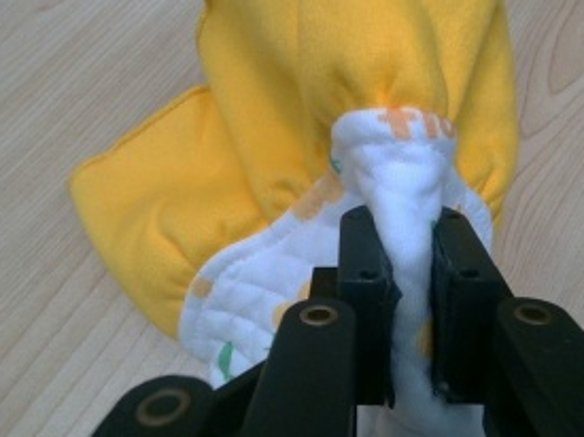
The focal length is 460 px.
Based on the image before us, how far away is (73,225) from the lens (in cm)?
20.7

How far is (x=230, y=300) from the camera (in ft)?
0.47

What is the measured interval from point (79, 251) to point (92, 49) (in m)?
0.10

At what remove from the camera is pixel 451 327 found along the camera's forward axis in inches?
2.96

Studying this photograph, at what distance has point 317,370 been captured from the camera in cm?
6.1

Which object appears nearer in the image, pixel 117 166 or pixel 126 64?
pixel 117 166

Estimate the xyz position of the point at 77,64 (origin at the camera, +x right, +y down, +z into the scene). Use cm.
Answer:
(-9.8, -7.1, 22.7)

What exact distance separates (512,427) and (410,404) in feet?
0.07

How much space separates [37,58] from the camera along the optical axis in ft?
0.76

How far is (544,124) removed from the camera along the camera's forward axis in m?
0.20

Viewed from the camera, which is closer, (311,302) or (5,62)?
(311,302)

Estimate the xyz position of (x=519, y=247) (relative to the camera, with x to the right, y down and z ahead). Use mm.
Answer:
(96, 12, 184)

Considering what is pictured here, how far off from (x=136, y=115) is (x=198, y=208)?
0.264 ft

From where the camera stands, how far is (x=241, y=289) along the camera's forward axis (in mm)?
139

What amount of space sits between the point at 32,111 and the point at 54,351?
0.11 metres

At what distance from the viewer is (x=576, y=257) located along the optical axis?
18.0cm

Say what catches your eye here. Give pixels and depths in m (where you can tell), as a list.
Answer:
- yellow cloth (349, 58)
- white fabric (402, 217): 0.086 m

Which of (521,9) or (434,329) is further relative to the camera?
(521,9)
